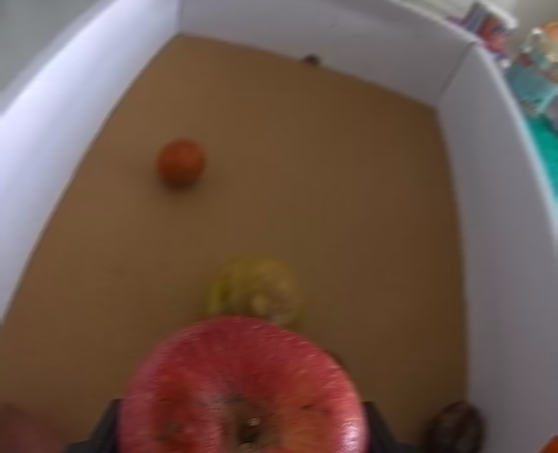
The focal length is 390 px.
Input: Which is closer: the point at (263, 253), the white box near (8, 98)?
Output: the white box near (8, 98)
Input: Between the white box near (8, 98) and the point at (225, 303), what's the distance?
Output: 6 inches
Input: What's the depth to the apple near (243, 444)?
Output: 3 inches
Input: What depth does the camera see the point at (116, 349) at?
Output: 7 inches
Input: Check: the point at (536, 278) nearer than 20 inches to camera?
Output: yep
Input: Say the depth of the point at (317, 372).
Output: 4 inches
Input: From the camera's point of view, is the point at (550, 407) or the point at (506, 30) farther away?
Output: the point at (506, 30)
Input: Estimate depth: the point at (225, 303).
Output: 8 inches
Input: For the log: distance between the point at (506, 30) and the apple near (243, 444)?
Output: 22 inches
